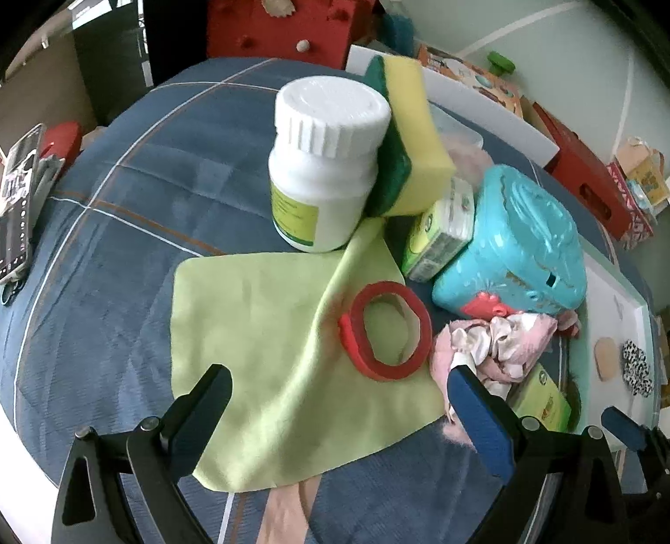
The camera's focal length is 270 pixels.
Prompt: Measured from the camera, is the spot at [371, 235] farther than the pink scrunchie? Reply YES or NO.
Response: YES

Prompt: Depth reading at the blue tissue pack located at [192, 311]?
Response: I can't find the blue tissue pack in this picture.

